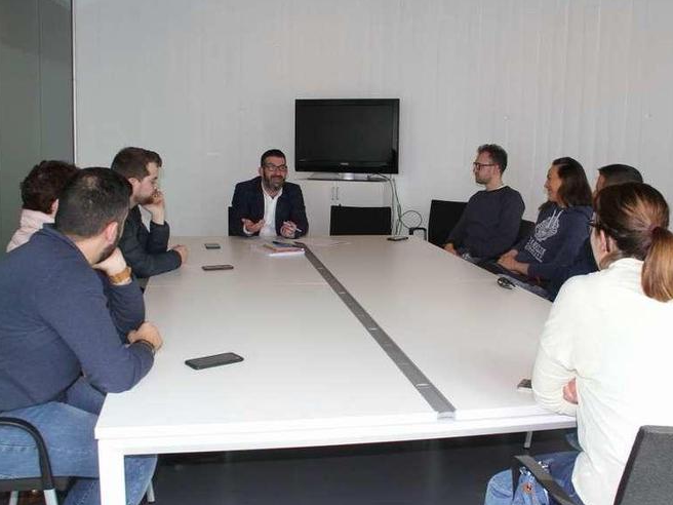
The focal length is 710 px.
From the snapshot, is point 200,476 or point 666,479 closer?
point 666,479

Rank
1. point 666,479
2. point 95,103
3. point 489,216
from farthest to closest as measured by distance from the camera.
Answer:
point 95,103 > point 489,216 > point 666,479

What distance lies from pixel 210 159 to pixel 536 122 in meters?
3.11

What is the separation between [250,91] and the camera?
6.91m

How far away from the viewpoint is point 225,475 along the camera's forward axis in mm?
2881

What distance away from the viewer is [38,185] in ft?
9.25

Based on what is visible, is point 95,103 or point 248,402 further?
point 95,103

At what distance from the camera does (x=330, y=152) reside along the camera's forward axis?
6.76m

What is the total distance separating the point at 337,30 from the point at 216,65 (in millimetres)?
1197

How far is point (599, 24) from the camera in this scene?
590 cm

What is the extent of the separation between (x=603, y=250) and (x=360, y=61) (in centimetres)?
542

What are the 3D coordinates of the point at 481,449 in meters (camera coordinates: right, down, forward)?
(0.65, 0.88, 3.17)

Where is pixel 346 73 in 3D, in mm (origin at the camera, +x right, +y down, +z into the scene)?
(95, -1728, 6879)

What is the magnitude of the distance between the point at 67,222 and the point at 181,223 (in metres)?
5.18

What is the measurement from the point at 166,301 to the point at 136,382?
108 cm

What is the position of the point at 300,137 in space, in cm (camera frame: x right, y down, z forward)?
(-34, -109, 675)

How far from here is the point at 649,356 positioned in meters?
1.49

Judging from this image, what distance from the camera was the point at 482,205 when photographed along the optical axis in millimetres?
5042

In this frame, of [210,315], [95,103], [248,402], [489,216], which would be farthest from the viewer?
[95,103]

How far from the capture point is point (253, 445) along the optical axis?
66.7 inches

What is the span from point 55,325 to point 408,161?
5421 mm

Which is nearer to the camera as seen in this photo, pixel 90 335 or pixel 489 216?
pixel 90 335

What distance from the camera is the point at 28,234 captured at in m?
2.82
